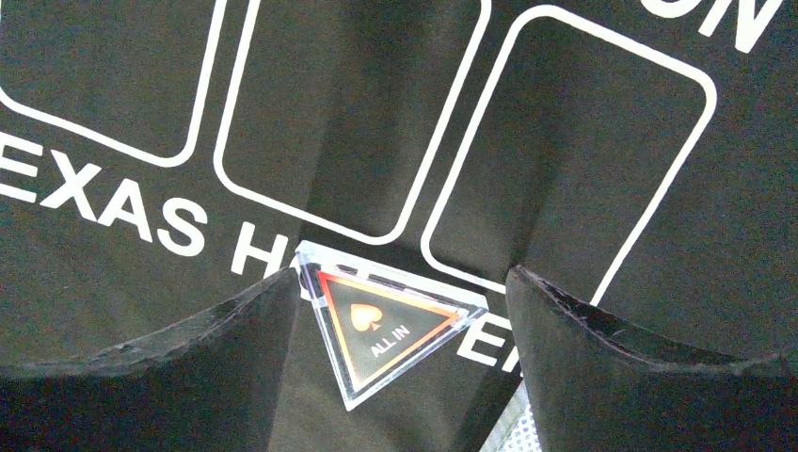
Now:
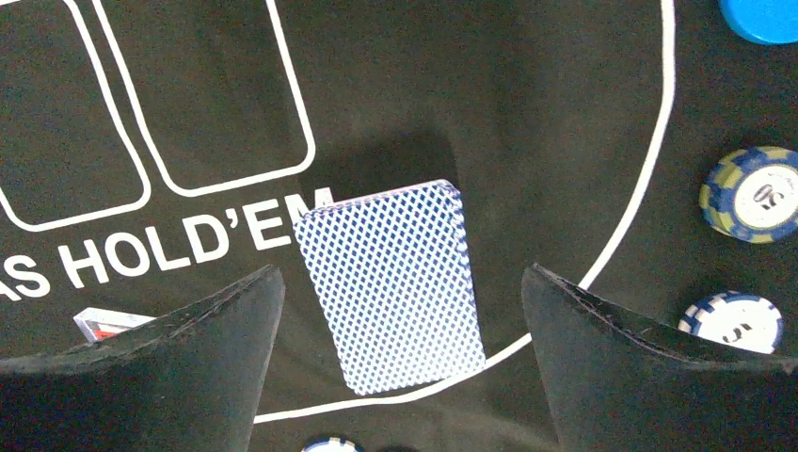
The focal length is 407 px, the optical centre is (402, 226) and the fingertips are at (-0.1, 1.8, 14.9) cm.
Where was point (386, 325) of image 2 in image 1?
out of view
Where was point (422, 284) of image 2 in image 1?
out of view
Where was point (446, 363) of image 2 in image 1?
out of view
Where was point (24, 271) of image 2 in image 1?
[185, 221]
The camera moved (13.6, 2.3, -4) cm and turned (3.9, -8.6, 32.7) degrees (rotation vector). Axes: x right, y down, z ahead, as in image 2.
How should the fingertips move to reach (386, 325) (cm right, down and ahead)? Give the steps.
Same point in image 1: out of view, so can't triangulate
Depth by eye ≈ 17.8 cm
Right of the camera = (x - centre x) * depth / focal length = (386 - 402) * 17.8 / 407 = -0.7 cm
Down from the camera = (y - centre y) * depth / focal length = (325 - 226) * 17.8 / 407 = 4.3 cm
Offset = (right, down, depth) - fingertips = (-0.7, 4.3, 17.8) - (-0.1, 1.8, 14.9) = (-0.6, 2.5, 2.9) cm
Between the fingers? no
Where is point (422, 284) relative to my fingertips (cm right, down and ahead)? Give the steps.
Same point in image 1: out of view, so can't triangulate
Depth by eye ≈ 17.2 cm
Right of the camera = (x - centre x) * depth / focal length = (422 - 402) * 17.2 / 407 = 0.8 cm
Down from the camera = (y - centre y) * depth / focal length = (284 - 226) * 17.2 / 407 = 2.5 cm
Offset = (right, down, depth) - fingertips = (0.8, 2.5, 17.2) - (-0.1, 1.8, 14.9) = (0.9, 0.7, 2.3) cm
Between the fingers? no
